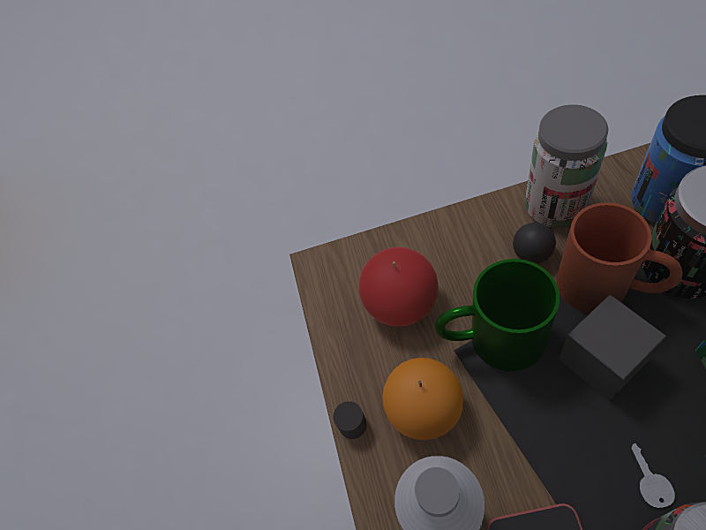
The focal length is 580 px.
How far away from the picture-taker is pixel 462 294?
2.056ft

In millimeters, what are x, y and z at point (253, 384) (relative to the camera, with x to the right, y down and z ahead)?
(-231, 279, 1354)

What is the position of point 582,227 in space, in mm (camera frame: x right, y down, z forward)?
(224, -37, 569)

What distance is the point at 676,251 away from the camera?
534 mm

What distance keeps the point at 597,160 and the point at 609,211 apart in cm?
5.1

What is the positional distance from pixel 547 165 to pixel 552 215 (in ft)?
0.250

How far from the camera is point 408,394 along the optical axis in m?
0.510

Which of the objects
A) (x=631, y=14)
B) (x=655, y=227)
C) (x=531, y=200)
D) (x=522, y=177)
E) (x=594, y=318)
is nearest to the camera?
(x=594, y=318)

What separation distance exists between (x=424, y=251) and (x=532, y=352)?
178mm

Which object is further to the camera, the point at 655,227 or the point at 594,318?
the point at 655,227

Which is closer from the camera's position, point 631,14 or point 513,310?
point 513,310

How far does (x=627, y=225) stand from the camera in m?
0.553

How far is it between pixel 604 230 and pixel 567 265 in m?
0.057

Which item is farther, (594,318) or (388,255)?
(388,255)

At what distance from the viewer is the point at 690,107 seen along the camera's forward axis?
0.550 meters

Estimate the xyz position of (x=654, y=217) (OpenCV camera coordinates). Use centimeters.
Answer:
(32.2, -5.0, 62.1)

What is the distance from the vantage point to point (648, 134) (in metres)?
1.549

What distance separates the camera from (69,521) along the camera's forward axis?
125.6 centimetres

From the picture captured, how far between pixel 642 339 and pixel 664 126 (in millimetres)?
204

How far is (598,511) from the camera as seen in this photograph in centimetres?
49.8

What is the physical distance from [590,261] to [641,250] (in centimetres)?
6.0

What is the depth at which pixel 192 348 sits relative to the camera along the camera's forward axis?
56.27 inches

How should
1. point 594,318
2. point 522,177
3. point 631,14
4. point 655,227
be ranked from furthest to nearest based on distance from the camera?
1. point 631,14
2. point 522,177
3. point 655,227
4. point 594,318
